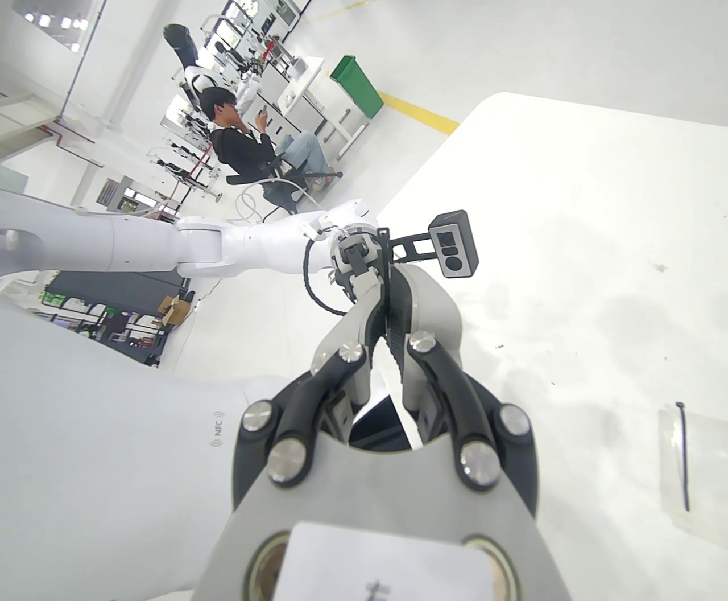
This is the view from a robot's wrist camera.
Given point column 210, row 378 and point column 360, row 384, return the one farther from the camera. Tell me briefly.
I think point column 210, row 378.
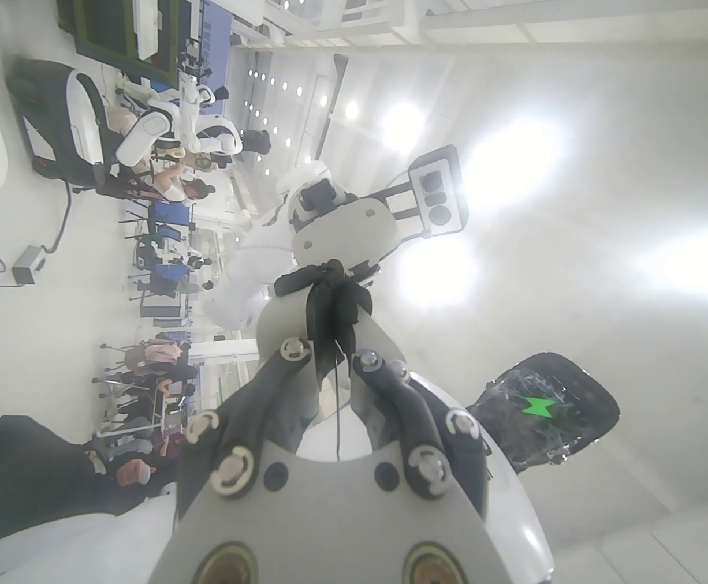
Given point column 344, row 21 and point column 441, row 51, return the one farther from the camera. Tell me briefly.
I think point column 344, row 21.
